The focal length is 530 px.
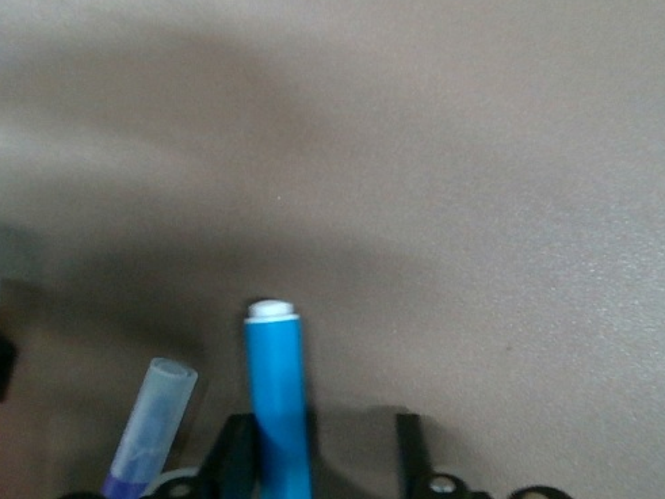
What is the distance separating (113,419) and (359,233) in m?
0.101

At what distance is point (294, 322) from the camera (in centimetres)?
15.7

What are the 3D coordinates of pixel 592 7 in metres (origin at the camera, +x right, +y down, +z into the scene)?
(0.080, -0.074, 0.156)

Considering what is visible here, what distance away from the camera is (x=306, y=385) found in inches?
6.43

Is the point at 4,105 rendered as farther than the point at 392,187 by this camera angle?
Yes

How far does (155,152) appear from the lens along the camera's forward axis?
17.8 centimetres

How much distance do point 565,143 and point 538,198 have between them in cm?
1.9

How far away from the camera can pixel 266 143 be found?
0.172m

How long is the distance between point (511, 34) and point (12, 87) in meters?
0.172

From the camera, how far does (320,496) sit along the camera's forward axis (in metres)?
0.160

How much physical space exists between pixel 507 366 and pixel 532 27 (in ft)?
0.342

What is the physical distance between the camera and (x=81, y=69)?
0.609ft

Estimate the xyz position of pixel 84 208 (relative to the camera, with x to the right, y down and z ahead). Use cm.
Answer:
(-8.4, -1.4, 18.1)

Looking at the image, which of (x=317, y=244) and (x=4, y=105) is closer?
(x=317, y=244)

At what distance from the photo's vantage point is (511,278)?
0.155 m

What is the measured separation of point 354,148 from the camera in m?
0.166
